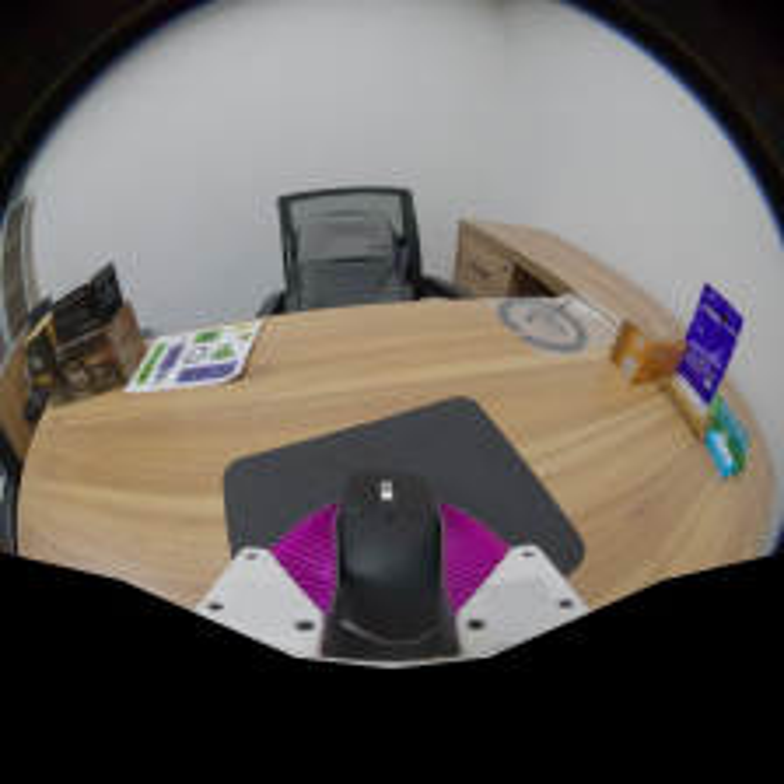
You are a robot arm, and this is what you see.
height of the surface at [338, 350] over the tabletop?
0 millimetres
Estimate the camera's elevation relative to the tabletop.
217 millimetres
